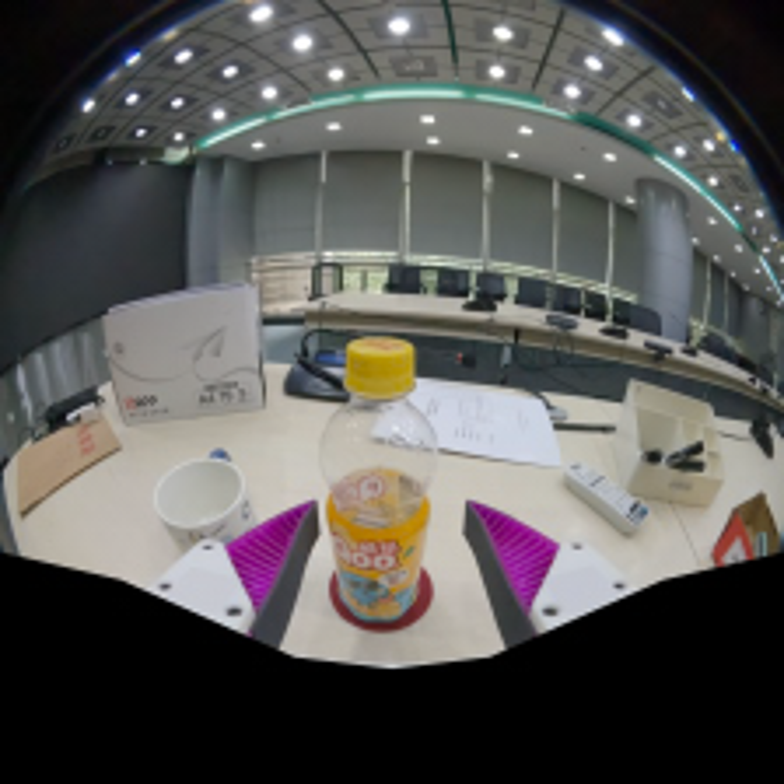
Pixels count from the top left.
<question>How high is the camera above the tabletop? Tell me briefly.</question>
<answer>It's 25.1 cm up.</answer>
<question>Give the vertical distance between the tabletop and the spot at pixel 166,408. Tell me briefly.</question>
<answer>Its height is 2.9 cm.</answer>
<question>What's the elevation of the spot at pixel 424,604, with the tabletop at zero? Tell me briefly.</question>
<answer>Its height is 0.0 cm.</answer>
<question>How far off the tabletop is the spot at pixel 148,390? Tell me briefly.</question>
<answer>Its height is 7.0 cm.</answer>
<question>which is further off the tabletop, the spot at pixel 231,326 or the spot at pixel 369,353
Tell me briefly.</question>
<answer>It's the spot at pixel 369,353.</answer>
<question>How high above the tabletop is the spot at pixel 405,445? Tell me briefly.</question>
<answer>It's 17.7 cm up.</answer>
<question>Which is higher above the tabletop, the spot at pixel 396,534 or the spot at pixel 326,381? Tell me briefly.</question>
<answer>The spot at pixel 396,534 is higher.</answer>
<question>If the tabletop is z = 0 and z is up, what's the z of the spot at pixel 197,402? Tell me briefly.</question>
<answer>Its height is 3.4 cm.</answer>
